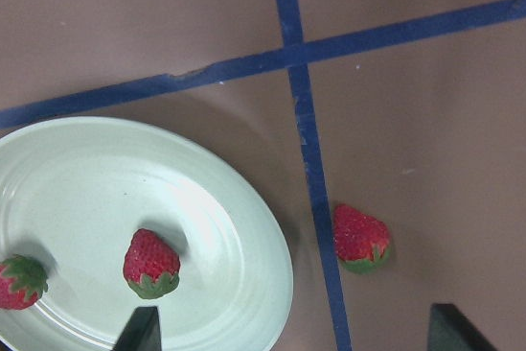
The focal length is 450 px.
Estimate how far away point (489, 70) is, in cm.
21.3
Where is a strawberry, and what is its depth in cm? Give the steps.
Position in the image: (150, 270)
Endpoints: (129, 246), (173, 289)
Size in pixels = √((173 − 129)² + (289 − 246)²) = 62 px
Physical size ≈ 3.4 cm
Depth = focal length × physical size / size in pixels = 450 × 3.4 / 62 = 24.7 cm
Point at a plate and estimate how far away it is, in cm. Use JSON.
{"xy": [60, 192], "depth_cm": 24.9}
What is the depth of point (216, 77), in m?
0.220
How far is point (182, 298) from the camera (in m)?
0.286
